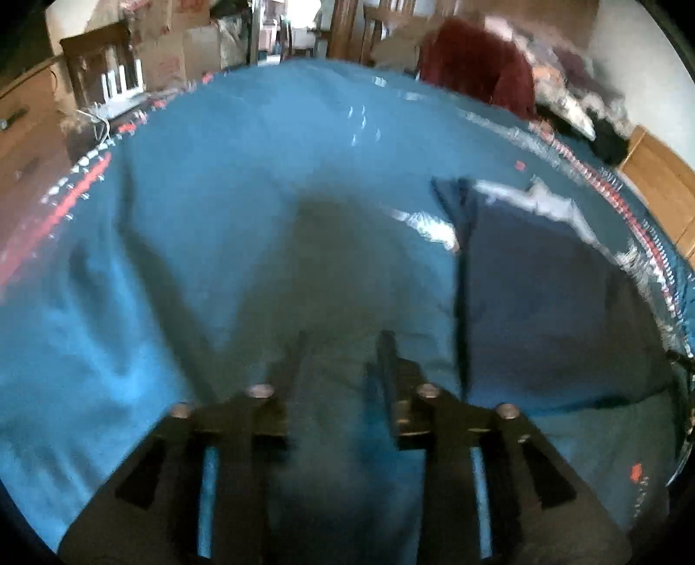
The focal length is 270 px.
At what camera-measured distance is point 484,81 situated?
938 mm

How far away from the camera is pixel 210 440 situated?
0.212ft

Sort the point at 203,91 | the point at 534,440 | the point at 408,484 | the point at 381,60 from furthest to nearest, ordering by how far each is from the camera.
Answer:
the point at 381,60, the point at 203,91, the point at 408,484, the point at 534,440

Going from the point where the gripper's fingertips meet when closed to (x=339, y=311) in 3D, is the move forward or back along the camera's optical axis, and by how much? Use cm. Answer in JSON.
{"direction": "forward", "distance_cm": 3.7}

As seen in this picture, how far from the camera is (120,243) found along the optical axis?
0.155 m

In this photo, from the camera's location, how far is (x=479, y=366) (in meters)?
0.148

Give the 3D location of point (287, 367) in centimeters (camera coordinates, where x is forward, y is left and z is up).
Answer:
(10.1, 2.1, -3.3)

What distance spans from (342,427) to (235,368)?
0.065 metres

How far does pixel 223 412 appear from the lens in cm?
7.1

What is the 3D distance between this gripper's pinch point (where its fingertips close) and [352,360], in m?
0.022

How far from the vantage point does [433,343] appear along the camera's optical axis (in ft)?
0.535

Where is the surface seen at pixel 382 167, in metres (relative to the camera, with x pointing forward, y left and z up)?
(0.283, -0.046, 0.130)

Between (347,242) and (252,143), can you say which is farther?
(252,143)

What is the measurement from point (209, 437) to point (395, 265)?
0.168 meters

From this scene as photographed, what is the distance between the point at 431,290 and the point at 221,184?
202mm

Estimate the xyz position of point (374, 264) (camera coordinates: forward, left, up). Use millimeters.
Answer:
(196, -24, 14)

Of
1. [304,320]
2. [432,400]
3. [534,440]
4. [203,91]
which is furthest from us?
[203,91]

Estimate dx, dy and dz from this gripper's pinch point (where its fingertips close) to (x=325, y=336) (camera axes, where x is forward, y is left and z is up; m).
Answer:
(0.025, 0.009, 0.004)

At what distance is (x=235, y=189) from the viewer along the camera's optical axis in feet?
0.711

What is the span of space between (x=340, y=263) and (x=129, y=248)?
164 mm

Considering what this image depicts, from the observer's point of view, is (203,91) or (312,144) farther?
(203,91)

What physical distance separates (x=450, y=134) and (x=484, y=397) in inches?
17.90

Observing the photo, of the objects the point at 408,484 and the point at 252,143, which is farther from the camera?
the point at 252,143

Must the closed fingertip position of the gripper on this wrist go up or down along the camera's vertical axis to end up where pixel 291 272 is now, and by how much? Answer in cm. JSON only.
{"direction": "up", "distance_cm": 4.2}

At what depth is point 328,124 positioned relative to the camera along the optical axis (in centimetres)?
32.3

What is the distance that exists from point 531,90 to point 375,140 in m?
1.405

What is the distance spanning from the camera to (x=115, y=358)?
0.369 feet
